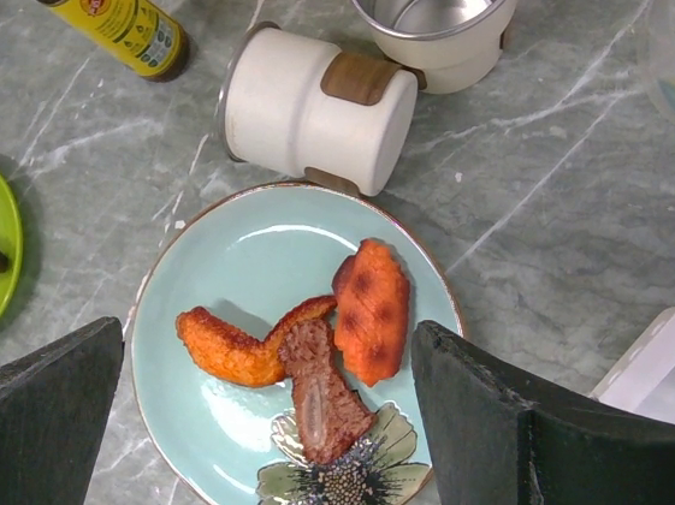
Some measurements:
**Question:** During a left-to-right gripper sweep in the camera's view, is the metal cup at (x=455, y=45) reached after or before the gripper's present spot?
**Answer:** after

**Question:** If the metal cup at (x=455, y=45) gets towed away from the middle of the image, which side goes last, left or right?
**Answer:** left

